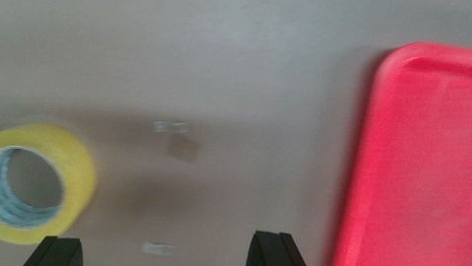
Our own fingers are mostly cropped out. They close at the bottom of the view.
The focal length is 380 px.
Prompt: Which side would I find the red tray @ (420, 248) on relative to my fingers, left or right? Return JSON.
Response: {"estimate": "right"}

Prompt: How far is the red tray @ (420, 248) beyond where the jaws currently end, along the gripper axis (centimeters)? No need to be exact. Return JSON.
Response: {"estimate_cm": 22}

Prompt: The tape @ (18, 223): how far in front of the fingers, along the direction the hand points (centimeters)? No need to be exact. Return JSON.
Response: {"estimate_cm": 19}

Prompt: left/right distance from the fingertips to the tape @ (18, 223)
(in centimeters) No need to be exact. Return JSON. Positive means right.
Response: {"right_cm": -15}

